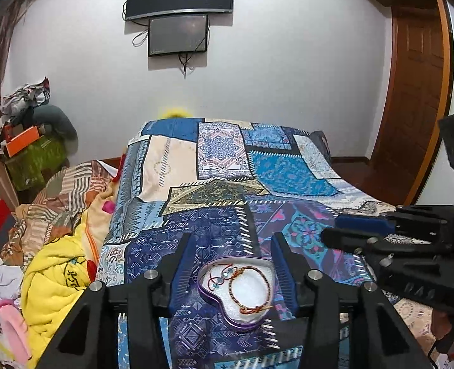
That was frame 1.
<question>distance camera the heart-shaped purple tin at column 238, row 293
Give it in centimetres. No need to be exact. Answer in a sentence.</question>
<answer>The depth is 21 cm.</answer>
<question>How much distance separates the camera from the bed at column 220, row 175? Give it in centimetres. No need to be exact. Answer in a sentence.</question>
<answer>The bed at column 220, row 175 sits about 57 cm away.</answer>
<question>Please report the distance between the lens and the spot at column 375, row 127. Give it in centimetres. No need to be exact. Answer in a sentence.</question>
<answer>It's 164 cm away.</answer>
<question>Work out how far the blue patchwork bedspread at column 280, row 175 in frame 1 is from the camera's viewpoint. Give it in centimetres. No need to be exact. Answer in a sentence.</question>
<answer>The camera is 61 cm from the blue patchwork bedspread at column 280, row 175 in frame 1.</answer>
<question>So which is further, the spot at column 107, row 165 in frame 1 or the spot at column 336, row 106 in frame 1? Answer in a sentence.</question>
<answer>The spot at column 336, row 106 in frame 1 is more distant.</answer>
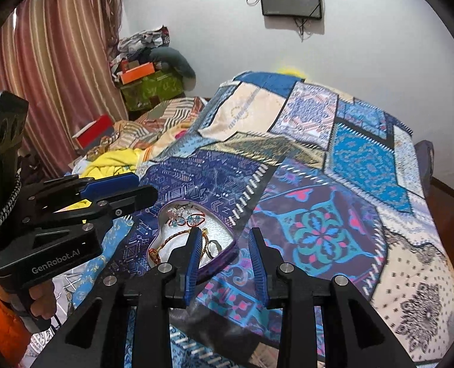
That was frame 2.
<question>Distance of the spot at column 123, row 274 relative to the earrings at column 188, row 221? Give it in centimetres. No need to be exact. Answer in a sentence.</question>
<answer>The distance is about 12 cm.</answer>
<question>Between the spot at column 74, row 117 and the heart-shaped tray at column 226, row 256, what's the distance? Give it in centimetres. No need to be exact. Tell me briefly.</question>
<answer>~183 cm</answer>
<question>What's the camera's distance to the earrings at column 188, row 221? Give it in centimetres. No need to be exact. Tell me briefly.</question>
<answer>About 22 cm from the camera.</answer>
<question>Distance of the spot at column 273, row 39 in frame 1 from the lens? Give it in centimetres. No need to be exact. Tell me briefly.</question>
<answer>Somewhere near 111 cm.</answer>
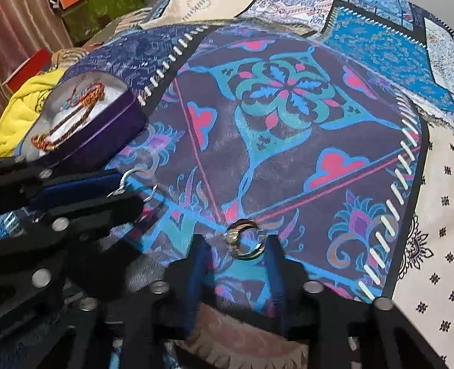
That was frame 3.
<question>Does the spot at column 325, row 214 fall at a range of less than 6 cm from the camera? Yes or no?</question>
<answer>No.</answer>
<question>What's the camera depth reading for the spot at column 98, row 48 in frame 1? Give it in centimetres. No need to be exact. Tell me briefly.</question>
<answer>90 cm from the camera.</answer>
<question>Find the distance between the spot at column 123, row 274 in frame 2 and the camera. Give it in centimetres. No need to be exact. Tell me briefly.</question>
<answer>Estimated at 19 cm.</answer>
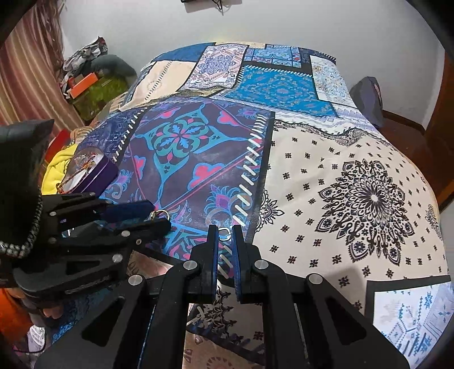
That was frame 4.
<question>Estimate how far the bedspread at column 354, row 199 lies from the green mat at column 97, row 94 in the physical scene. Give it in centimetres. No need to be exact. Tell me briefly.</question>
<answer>Looks like 173 cm.</answer>
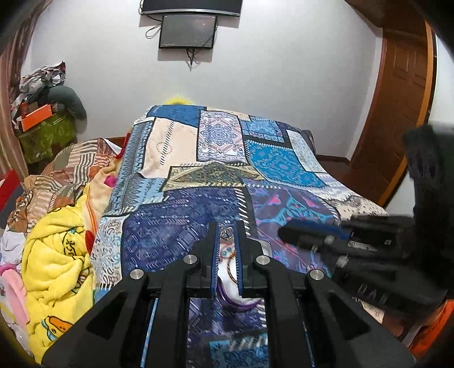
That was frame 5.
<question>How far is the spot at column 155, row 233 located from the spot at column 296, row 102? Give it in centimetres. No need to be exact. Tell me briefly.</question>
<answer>approx 160 cm</answer>
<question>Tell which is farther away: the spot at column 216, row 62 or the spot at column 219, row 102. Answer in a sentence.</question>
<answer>The spot at column 219, row 102, it's more distant.</answer>
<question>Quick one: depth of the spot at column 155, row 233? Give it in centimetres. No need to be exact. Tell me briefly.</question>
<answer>23 cm or so.</answer>
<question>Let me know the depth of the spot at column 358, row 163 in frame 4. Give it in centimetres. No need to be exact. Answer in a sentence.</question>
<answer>It's roughly 13 cm from the lens.</answer>
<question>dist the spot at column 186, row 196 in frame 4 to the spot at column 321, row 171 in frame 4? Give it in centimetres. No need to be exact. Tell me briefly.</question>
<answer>approx 14 cm</answer>
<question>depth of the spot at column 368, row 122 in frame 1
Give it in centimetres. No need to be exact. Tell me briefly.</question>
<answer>Somewhere near 162 cm.</answer>
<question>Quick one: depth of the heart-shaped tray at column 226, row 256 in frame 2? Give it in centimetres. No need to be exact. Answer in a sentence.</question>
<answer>It's 18 cm away.</answer>
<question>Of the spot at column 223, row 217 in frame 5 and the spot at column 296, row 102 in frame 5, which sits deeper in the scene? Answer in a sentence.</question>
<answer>The spot at column 296, row 102 in frame 5 is further away.</answer>
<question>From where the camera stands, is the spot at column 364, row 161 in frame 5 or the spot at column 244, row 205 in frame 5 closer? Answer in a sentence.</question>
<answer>The spot at column 244, row 205 in frame 5 is nearer.</answer>
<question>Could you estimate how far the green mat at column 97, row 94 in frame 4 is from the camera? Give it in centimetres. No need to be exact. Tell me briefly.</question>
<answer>Around 107 cm.</answer>
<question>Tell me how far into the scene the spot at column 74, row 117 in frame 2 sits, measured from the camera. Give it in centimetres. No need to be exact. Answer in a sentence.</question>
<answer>It's about 116 cm away.</answer>
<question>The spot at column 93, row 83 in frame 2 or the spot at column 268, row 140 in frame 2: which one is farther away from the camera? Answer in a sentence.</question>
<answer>The spot at column 93, row 83 in frame 2 is the more distant one.</answer>
